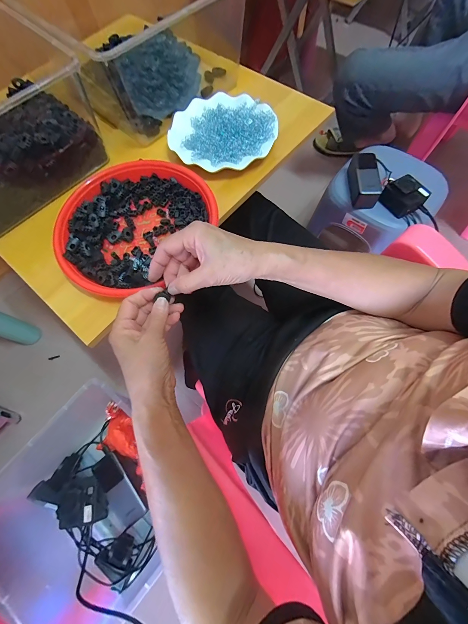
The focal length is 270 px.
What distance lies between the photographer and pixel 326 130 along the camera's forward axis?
3.934 ft

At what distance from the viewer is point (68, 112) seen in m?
0.460

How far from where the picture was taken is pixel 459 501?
152mm

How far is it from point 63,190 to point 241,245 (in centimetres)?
36.7

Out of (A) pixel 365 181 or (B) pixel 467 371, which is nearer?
(B) pixel 467 371

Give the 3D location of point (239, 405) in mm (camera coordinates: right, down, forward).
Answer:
(9, 140, 401)

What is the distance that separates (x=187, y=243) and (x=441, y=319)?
11.65 inches

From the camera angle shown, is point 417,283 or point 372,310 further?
point 372,310

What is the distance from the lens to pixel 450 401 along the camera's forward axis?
175mm

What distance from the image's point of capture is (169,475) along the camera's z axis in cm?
25.2

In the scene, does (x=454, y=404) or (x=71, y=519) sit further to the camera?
(x=71, y=519)

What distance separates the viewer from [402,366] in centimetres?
25.9

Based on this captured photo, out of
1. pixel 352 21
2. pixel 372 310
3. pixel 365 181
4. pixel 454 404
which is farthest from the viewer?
pixel 352 21

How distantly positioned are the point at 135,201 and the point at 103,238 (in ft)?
0.280

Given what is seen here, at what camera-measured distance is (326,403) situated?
27.1 cm

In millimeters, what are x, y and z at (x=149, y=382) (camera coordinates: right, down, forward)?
(-85, 71, 267)

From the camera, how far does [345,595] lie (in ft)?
0.591

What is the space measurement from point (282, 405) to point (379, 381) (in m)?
0.115

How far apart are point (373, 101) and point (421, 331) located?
772 millimetres

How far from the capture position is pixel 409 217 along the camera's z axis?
0.651 m

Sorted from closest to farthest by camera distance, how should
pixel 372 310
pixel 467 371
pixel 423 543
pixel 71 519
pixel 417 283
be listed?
pixel 423 543
pixel 467 371
pixel 417 283
pixel 372 310
pixel 71 519

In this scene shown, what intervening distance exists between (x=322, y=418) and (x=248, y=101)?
54.4cm

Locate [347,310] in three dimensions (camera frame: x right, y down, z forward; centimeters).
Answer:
(15.2, -0.2, 35.9)
